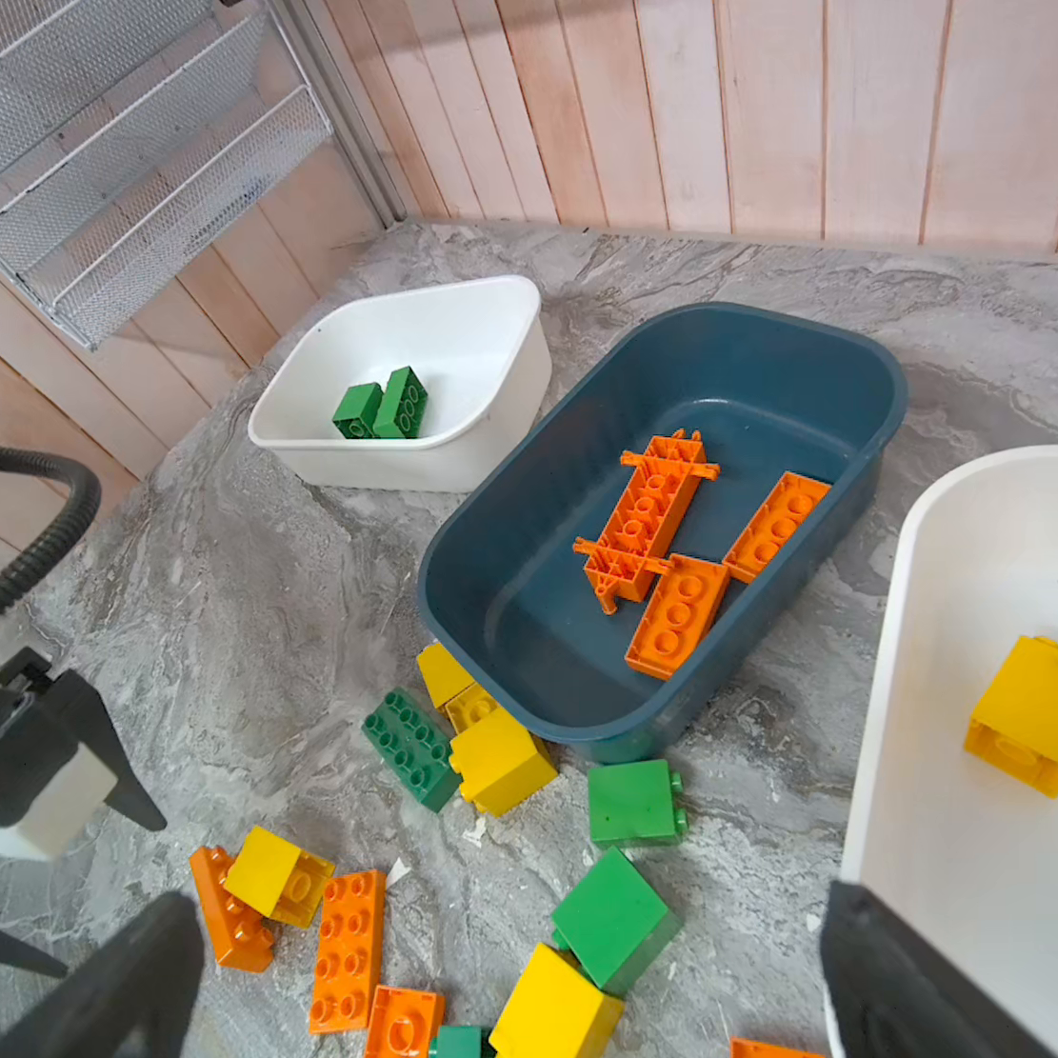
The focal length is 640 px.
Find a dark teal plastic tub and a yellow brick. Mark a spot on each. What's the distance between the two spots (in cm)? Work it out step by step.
Dark teal plastic tub: pixel (787, 390), depth: about 36.7 cm
Yellow brick: pixel (278, 878), depth: about 32.3 cm
Difference across the image: about 36.7 cm
Depth difference = 36.7 - 32.3 = 4.4 cm
Straight-line distance = sqrt(difference across the image^2 + depth difference^2) = sqrt(36.7^2 + 4.4^2) = 37.0 cm
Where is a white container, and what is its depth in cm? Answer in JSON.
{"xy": [463, 330], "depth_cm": 54.0}
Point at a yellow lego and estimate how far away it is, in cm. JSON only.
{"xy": [1047, 704], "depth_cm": 22.9}
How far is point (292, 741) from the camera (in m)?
0.411
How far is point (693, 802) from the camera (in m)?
0.293
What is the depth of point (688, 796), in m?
0.296
